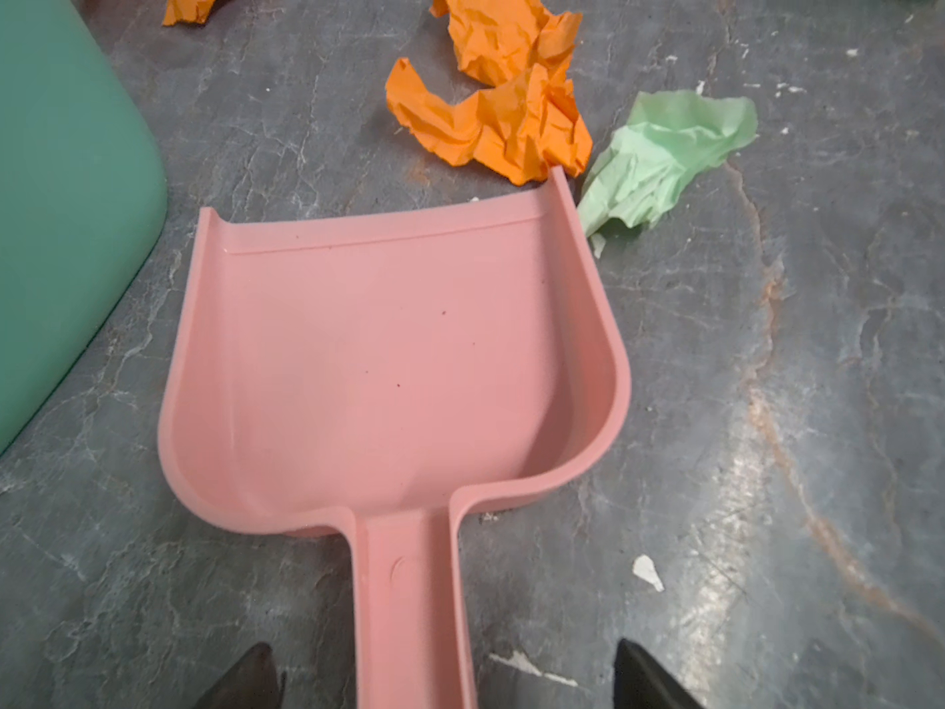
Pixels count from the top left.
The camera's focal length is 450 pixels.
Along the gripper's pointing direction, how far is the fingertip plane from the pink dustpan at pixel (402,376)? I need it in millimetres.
Roughly 89 mm ahead of the tips.
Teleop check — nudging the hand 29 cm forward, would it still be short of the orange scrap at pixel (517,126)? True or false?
False.
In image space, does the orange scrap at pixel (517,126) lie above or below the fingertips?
The orange scrap at pixel (517,126) appears above the fingertips in the shot.
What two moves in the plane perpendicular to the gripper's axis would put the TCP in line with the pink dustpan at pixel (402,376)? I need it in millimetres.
Move the gripper 15 mm to the left and 23 mm up.
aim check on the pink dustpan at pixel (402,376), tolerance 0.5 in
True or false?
False.
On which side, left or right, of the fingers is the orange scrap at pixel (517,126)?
right
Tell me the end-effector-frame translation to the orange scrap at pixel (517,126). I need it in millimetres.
The TCP reaches the orange scrap at pixel (517,126) after a tool-frame translation of 33 mm to the right, 102 mm up and 162 mm forward.
